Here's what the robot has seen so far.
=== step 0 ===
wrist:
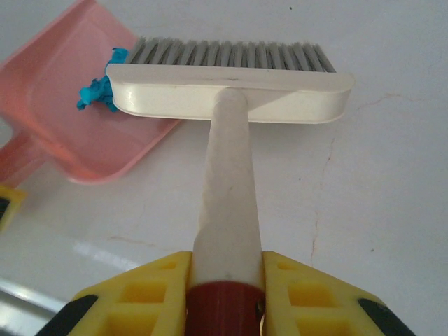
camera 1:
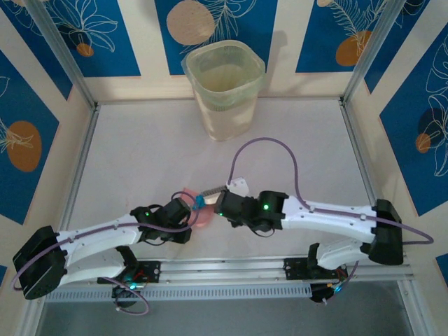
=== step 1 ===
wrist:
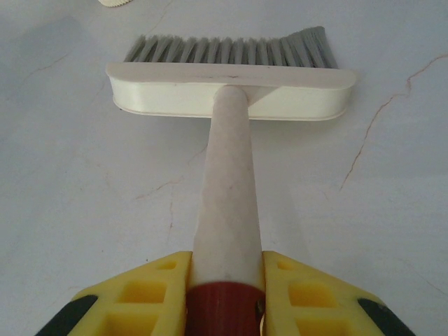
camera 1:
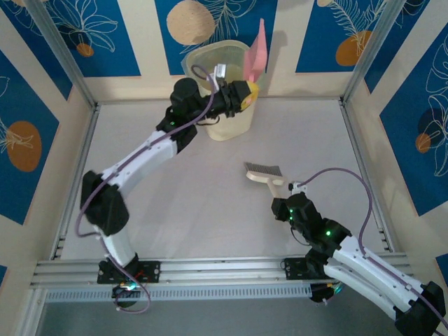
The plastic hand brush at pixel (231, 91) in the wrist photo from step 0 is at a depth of 16 centimeters.
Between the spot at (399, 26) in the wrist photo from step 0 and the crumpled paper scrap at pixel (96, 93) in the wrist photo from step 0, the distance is 27 centimeters.
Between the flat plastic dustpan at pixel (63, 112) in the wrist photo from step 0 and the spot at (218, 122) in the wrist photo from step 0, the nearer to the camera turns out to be the spot at (218, 122) in the wrist photo from step 0.
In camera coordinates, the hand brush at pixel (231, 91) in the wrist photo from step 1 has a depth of 15 centimeters.
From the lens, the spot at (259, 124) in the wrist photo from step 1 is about 21 centimeters away.
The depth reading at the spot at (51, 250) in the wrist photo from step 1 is 25 centimeters.
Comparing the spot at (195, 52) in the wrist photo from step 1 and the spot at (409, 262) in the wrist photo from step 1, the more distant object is the spot at (195, 52) in the wrist photo from step 1.
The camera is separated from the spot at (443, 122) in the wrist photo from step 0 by 23 centimeters.
